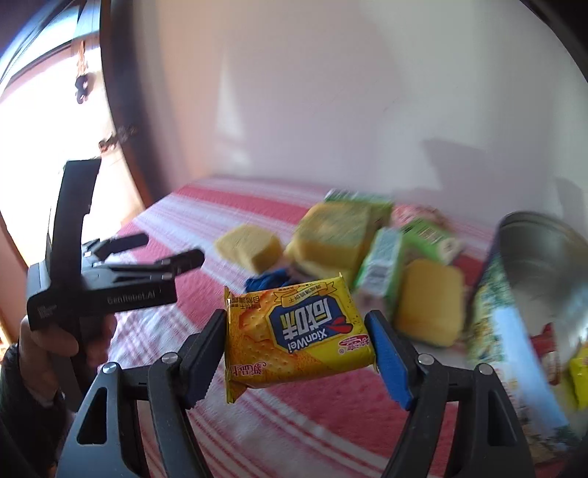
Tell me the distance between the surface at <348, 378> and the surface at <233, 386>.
88 mm
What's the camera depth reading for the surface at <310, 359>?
90 mm
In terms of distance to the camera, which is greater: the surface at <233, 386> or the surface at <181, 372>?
The surface at <233, 386>
